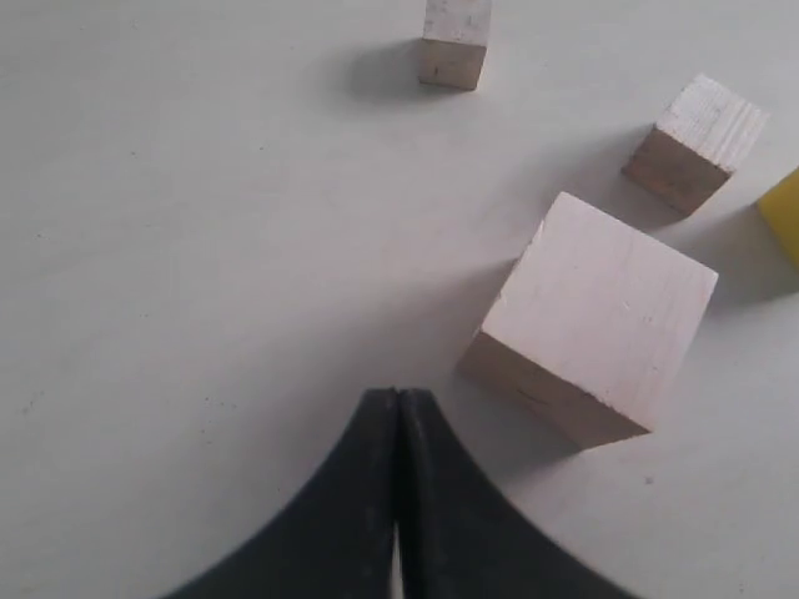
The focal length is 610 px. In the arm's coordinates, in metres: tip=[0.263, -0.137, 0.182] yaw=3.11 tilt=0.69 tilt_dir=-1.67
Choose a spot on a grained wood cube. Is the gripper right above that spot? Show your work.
Grained wood cube: at (693, 141)
Going straight down, the gripper lands at: (378, 462)
Offset right in the picture: about 0.168 m
Offset up in the picture: about 0.165 m
Picture right, in the arm's axes = (cos(yaw), sin(yaw)) = (cos(3.11), sin(3.11)) = (-1.000, 0.032)
Picture up, in the arm's axes = (-sin(yaw), cos(yaw)) = (-0.032, -1.000)
Move = offset right * picture right + offset up * picture up = 0.168 * (-1.000, 0.032) + 0.165 * (-0.032, -1.000) = (-0.173, -0.160) m
New position = tip + move = (0.263, -0.137) + (-0.173, -0.160) = (0.090, -0.297) m
Length of the move = sqrt((-0.173)^2 + (-0.160)^2) = 0.236 m
Lined up (within 0.02 m)? 0.236 >= 0.02, so no
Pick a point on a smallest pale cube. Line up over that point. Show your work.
Smallest pale cube: at (455, 40)
Going straight down, the gripper lands at: (378, 462)
Offset right in the picture: about 0.043 m
Offset up in the picture: about 0.237 m
Picture right, in the arm's axes = (cos(yaw), sin(yaw)) = (cos(3.11), sin(3.11)) = (-1.000, 0.032)
Picture up, in the arm's axes = (-sin(yaw), cos(yaw)) = (-0.032, -1.000)
Move = offset right * picture right + offset up * picture up = 0.043 * (-1.000, 0.032) + 0.237 * (-0.032, -1.000) = (-0.051, -0.236) m
New position = tip + move = (0.263, -0.137) + (-0.051, -0.236) = (0.212, -0.373) m
Length of the move = sqrt((-0.051)^2 + (-0.236)^2) = 0.241 m
Lined up to begin with (within 0.02 m)? 0.241 >= 0.02, so no
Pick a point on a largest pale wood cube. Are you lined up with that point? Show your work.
Largest pale wood cube: at (589, 317)
Going straight down, the gripper lands at: (378, 462)
Offset right in the picture: about 0.086 m
Offset up in the picture: about 0.056 m
Picture right, in the arm's axes = (cos(yaw), sin(yaw)) = (cos(3.11), sin(3.11)) = (-1.000, 0.032)
Picture up, in the arm's axes = (-sin(yaw), cos(yaw)) = (-0.032, -1.000)
Move = offset right * picture right + offset up * picture up = 0.086 * (-1.000, 0.032) + 0.056 * (-0.032, -1.000) = (-0.088, -0.053) m
New position = tip + move = (0.263, -0.137) + (-0.088, -0.053) = (0.175, -0.190) m
Length of the move = sqrt((-0.088)^2 + (-0.053)^2) = 0.103 m
Lined up (within 0.02 m)? 0.103 >= 0.02, so no
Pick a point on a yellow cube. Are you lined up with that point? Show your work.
Yellow cube: at (784, 214)
Going straight down, the gripper lands at: (378, 462)
Offset right in the picture: about 0.232 m
Offset up in the picture: about 0.137 m
Picture right, in the arm's axes = (cos(yaw), sin(yaw)) = (cos(3.11), sin(3.11)) = (-1.000, 0.032)
Picture up, in the arm's axes = (-sin(yaw), cos(yaw)) = (-0.032, -1.000)
Move = offset right * picture right + offset up * picture up = 0.232 * (-1.000, 0.032) + 0.137 * (-0.032, -1.000) = (-0.236, -0.130) m
New position = tip + move = (0.263, -0.137) + (-0.236, -0.130) = (0.027, -0.267) m
Length of the move = sqrt((-0.236)^2 + (-0.130)^2) = 0.269 m
Lined up (within 0.02 m)? 0.269 >= 0.02, so no
